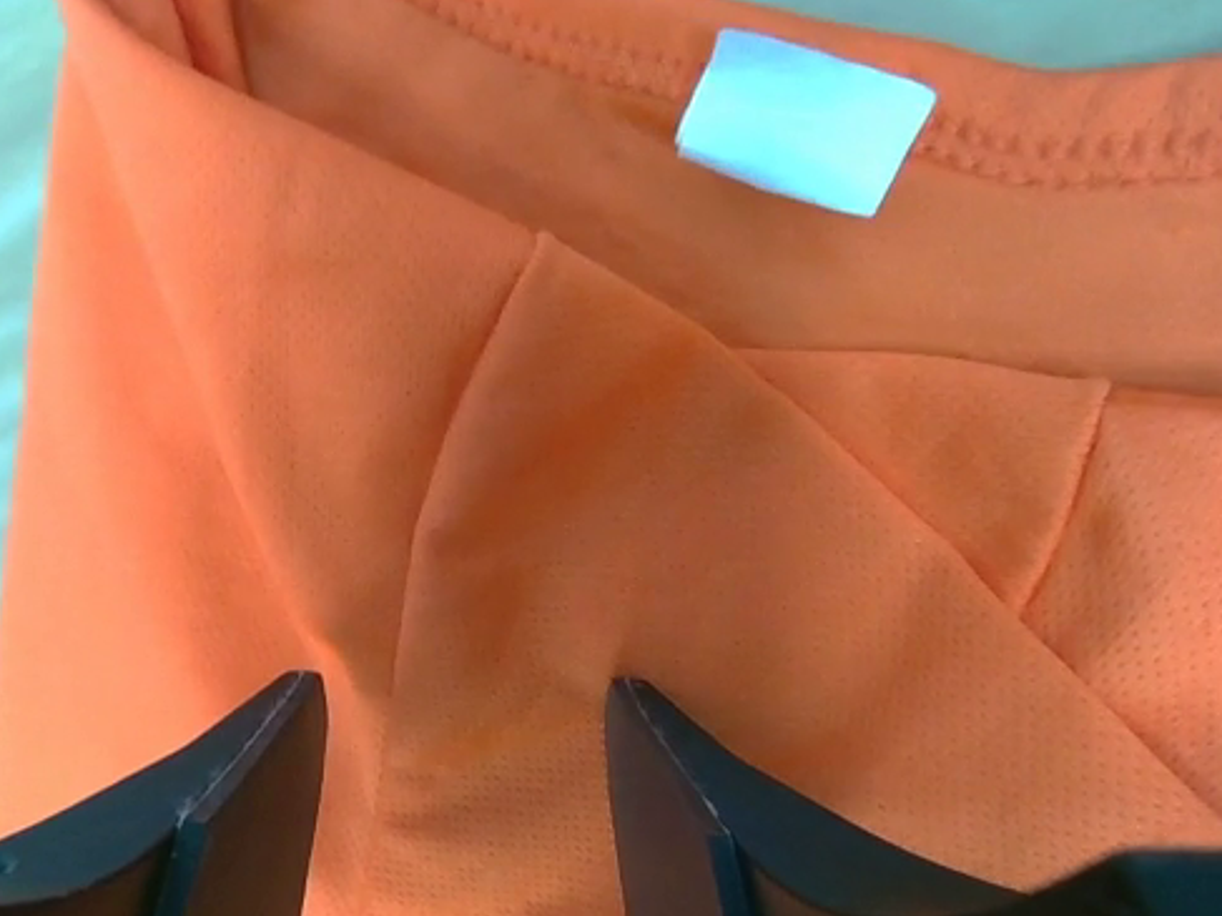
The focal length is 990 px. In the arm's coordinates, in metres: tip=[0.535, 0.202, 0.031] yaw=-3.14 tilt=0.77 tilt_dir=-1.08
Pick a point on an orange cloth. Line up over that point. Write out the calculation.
Orange cloth: at (442, 397)
Where the gripper would land: (459, 702)
Gap right in the picture ≈ -0.002 m
Gap up in the picture ≈ 0.046 m
Picture right, in the arm's axes = (cos(yaw), sin(yaw)) = (cos(-3.14), sin(-3.14)) = (-1.000, -0.002)
Picture up, in the arm's axes = (-sin(yaw), cos(yaw)) = (0.002, -1.000)
Move = gap right × picture right + gap up × picture up = -0.002 × (-1.000, -0.002) + 0.046 × (0.002, -1.000) = (0.002, -0.046) m
Goal = tip + move = (0.535, 0.202) + (0.002, -0.046) = (0.537, 0.156) m
Distance to move = √(0.002² + (-0.046)²) = 0.046 m
Already lined up (within 0.02 m)? 0.046 ≥ 0.02, so no
